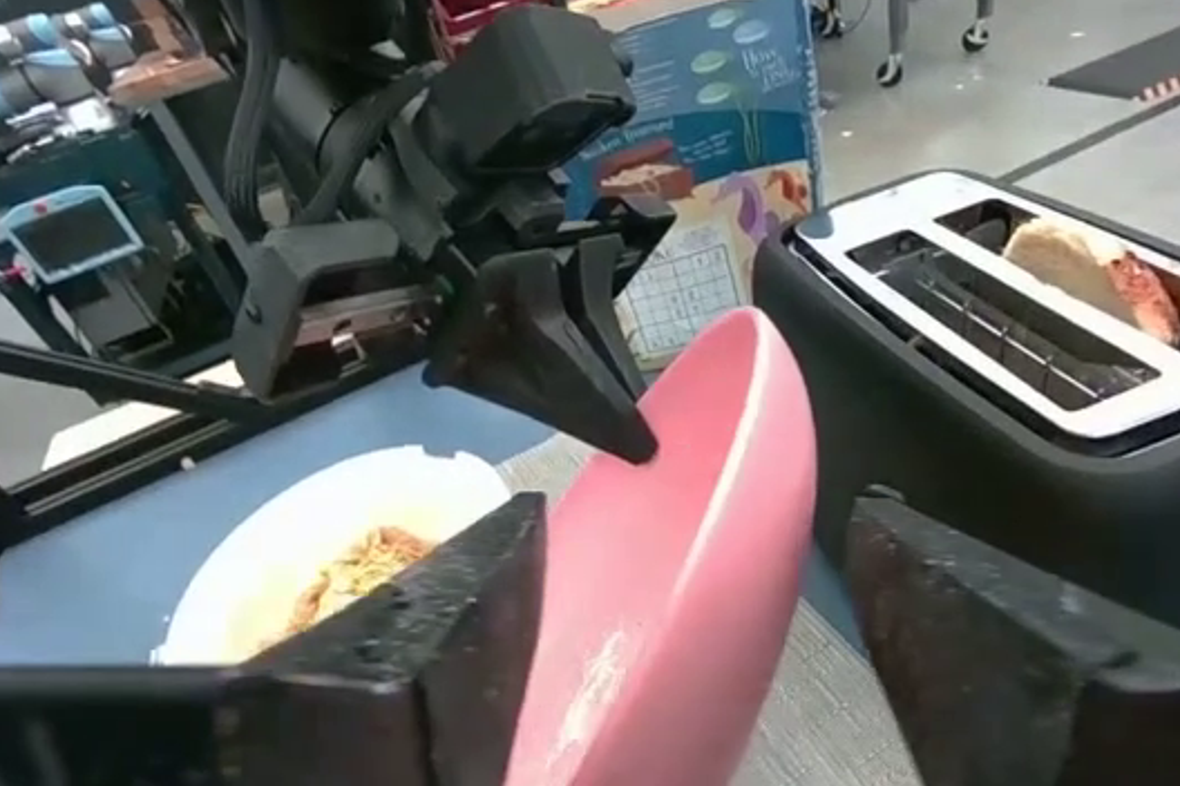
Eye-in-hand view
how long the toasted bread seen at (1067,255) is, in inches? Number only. 2.5
